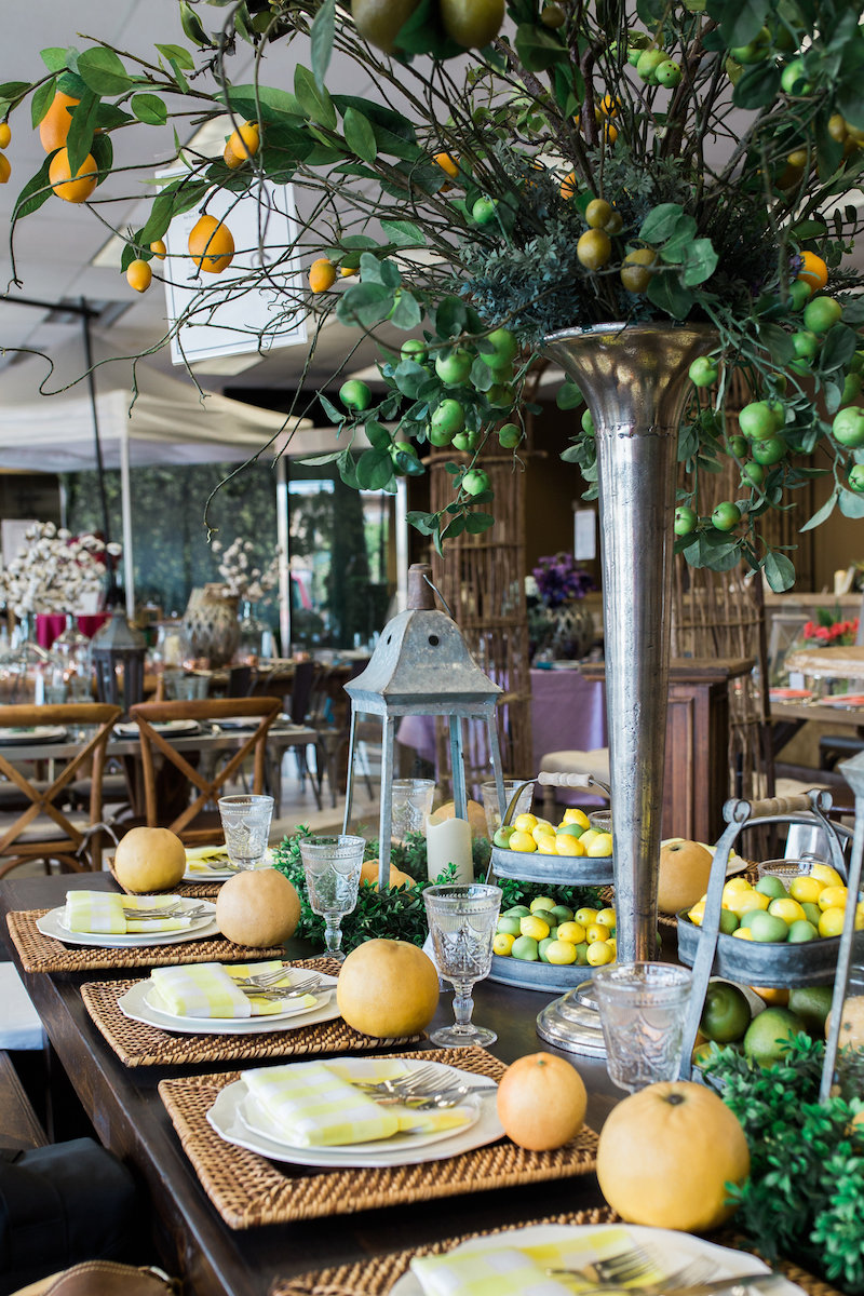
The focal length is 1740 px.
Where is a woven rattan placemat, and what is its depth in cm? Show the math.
Location: (350, 1188)
Edge pixels: (187, 1153), (591, 1161)
Span in pixels = sqrt((591 - 187)**2 + (1161 - 1153)**2) = 404 px
True span ~ 37.2 cm
Distance = focal length * true span / span in pixels = 1740 * 37.2 / 404 = 160.2 cm
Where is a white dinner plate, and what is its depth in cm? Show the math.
Location: (363, 1151)
Edge pixels: (215, 1130), (502, 1128)
Span in pixels = sqrt((502 - 215)**2 + (1130 - 1128)**2) = 287 px
True span ~ 27.3 cm
Distance = focal length * true span / span in pixels = 1740 * 27.3 / 287 = 165.5 cm
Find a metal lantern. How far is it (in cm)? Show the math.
Location: (421, 687)
Edge pixels: (385, 887), (429, 568)
Span in pixels = sqrt((429 - 385)**2 + (887 - 568)**2) = 322 px
True span ~ 44.6 cm
Distance = focal length * true span / span in pixels = 1740 * 44.6 / 322 = 241.0 cm
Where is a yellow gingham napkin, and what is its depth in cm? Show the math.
Location: (339, 1104)
Edge pixels: (248, 1091), (467, 1122)
Span in pixels = sqrt((467 - 248)**2 + (1122 - 1091)**2) = 221 px
True span ~ 21.2 cm
Distance = focal length * true span / span in pixels = 1740 * 21.2 / 221 = 166.9 cm
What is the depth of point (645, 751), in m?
1.92
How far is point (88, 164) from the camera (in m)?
1.81
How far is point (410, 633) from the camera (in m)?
2.41
